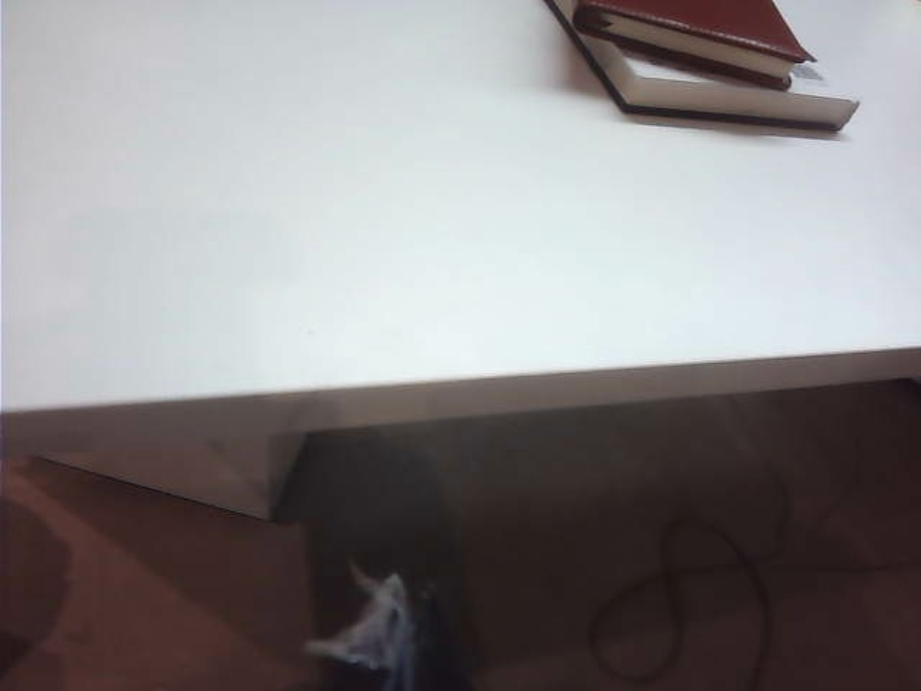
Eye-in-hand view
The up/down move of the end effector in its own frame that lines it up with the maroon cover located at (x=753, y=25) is 56 millimetres up.
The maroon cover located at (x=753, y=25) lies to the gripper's right.
